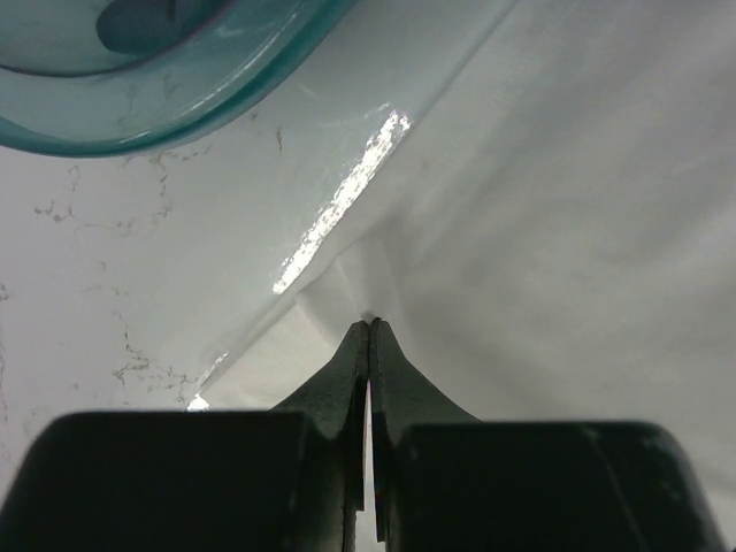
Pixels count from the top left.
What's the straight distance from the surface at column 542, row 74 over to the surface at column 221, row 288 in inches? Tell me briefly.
It comes to 5.8 inches.

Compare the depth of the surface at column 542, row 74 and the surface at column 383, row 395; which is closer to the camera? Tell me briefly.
The surface at column 383, row 395, I think.

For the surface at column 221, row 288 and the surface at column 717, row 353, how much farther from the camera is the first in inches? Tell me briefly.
Around 1.3 inches deeper.

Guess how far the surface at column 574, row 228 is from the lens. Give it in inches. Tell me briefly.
The depth is 6.1 inches.

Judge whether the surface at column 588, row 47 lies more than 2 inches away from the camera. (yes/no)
yes

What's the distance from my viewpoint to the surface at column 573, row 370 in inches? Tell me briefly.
The camera is 6.8 inches from the surface at column 573, row 370.

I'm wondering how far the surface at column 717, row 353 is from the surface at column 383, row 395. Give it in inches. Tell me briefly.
approx 5.6 inches

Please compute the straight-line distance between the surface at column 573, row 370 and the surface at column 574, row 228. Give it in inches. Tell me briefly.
Straight line: 2.2 inches.

